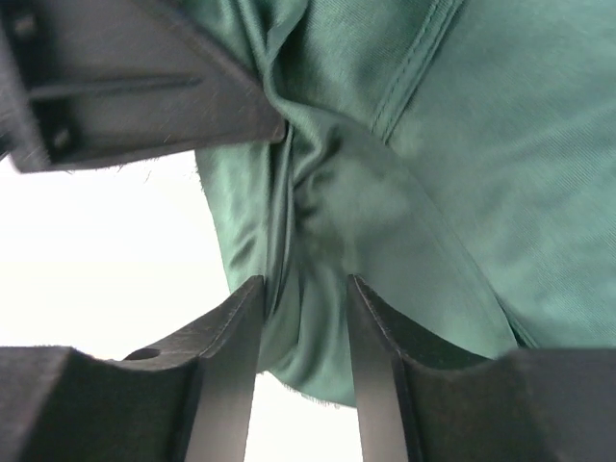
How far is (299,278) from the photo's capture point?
0.169 metres

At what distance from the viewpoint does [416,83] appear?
136mm

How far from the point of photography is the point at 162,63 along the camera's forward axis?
116mm

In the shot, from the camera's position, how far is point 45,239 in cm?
24.8

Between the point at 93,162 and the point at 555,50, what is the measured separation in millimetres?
149

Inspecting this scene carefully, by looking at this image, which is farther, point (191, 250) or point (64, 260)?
point (64, 260)

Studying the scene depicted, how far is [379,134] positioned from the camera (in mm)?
147

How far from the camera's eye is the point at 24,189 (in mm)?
235

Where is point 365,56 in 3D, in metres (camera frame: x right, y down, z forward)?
(0.020, -0.064, 0.134)

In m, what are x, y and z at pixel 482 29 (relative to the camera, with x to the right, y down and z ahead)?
(0.057, -0.068, 0.123)

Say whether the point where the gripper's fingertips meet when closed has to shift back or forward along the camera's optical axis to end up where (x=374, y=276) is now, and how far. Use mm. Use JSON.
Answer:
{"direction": "forward", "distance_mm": 20}

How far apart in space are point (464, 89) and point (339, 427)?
19.5 cm

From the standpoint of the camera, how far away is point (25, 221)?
24.8 centimetres

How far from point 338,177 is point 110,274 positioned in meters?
0.170

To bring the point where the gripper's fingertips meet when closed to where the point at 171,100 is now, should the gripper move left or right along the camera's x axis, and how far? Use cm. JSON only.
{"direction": "left", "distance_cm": 4.3}

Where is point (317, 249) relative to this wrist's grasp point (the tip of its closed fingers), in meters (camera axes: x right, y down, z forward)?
(0.005, -0.013, 0.019)

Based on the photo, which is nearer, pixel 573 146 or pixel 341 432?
pixel 573 146

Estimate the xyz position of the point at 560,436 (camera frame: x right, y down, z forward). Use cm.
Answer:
(2.0, 1.6, 3.0)

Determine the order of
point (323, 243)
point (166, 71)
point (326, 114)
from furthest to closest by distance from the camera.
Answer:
point (323, 243), point (326, 114), point (166, 71)

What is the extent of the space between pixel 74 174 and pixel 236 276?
124 mm

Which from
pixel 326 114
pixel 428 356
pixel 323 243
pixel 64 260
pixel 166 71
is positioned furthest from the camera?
pixel 64 260

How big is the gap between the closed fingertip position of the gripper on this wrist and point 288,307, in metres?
0.021

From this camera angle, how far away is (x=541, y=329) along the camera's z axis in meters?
0.148

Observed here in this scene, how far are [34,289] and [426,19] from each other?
1.010 feet

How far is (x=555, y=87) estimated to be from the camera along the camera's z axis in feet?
0.404

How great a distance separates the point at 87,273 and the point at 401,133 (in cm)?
21.9

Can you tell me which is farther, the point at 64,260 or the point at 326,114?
the point at 64,260
